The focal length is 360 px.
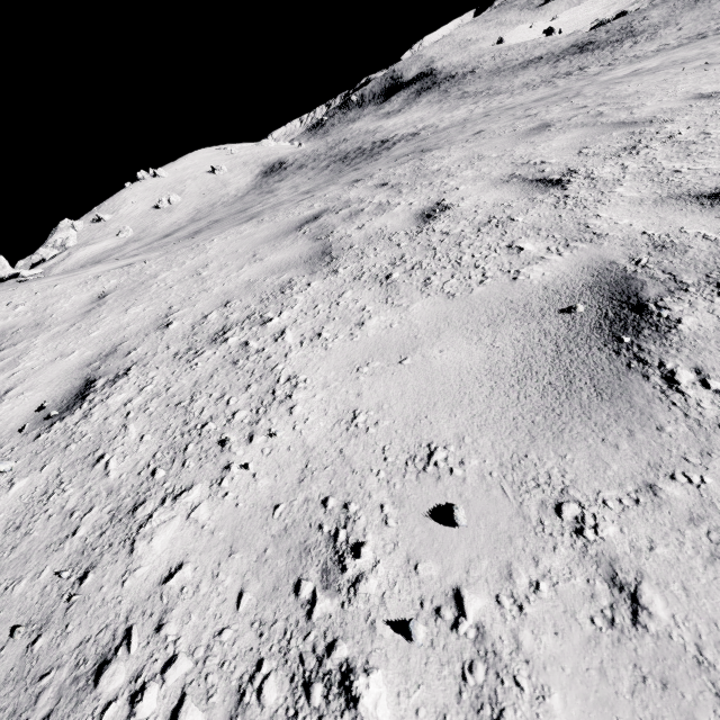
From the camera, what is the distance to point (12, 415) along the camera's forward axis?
8.02 ft

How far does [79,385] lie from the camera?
8.29ft

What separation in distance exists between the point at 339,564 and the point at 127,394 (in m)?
1.84

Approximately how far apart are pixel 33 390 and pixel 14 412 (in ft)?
0.84

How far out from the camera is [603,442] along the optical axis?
1.09m

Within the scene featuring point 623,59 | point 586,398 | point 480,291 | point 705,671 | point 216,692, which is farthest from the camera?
point 623,59

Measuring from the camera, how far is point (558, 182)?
10.6 feet

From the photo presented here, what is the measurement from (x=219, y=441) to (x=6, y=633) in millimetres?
838

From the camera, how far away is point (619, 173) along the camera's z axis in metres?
2.97

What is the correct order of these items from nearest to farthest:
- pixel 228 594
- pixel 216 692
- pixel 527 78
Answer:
pixel 216 692
pixel 228 594
pixel 527 78

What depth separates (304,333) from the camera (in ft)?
7.26

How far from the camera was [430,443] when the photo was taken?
126 centimetres

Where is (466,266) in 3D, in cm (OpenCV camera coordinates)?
(70, -61, 235)

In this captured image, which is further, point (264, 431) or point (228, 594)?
point (264, 431)

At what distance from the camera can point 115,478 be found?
158 centimetres

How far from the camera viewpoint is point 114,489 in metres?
1.53

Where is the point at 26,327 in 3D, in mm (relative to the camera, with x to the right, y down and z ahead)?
(-3916, -376, 4227)

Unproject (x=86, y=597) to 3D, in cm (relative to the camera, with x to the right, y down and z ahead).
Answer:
(-87, 76, 115)

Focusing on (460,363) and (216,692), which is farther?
(460,363)

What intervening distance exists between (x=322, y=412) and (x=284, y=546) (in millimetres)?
578

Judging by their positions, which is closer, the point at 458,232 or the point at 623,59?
the point at 458,232

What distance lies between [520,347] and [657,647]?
3.44 feet

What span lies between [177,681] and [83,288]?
18.2ft
